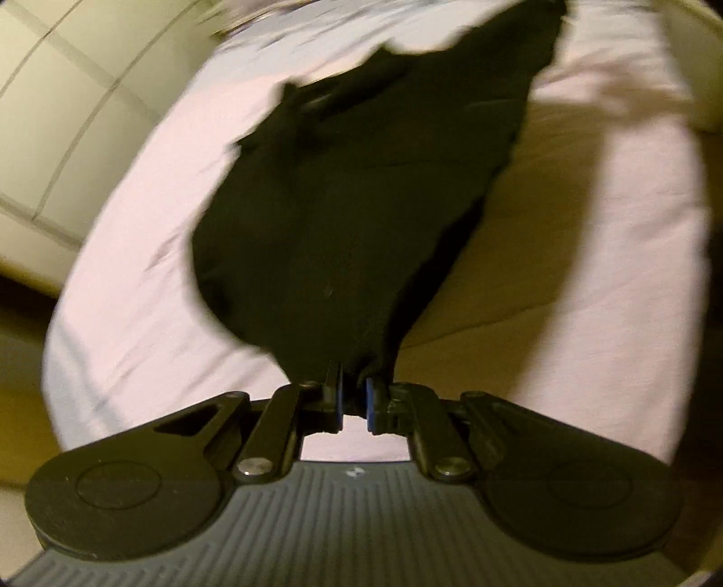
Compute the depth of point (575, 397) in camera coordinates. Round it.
22 centimeters
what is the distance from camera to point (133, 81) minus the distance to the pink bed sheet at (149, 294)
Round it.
73 centimeters
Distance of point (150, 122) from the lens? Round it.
145 centimeters
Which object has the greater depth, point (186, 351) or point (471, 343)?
point (186, 351)
